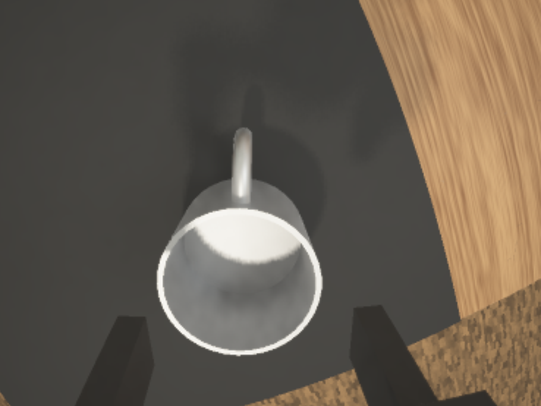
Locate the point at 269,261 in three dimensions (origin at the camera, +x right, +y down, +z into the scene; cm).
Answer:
(-0.1, 4.1, 28.6)

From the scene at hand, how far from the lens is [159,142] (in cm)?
26.6

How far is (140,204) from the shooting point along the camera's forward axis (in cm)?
27.6

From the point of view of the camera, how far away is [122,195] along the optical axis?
0.274 m

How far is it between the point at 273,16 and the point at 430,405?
235mm

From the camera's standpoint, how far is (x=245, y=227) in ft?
0.916

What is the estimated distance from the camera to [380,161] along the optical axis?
276 millimetres

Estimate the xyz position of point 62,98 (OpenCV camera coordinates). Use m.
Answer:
(-0.144, -0.071, 0.255)

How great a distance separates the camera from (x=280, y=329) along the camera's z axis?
0.233m

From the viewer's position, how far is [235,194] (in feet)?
0.688

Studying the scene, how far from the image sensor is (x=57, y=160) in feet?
0.871
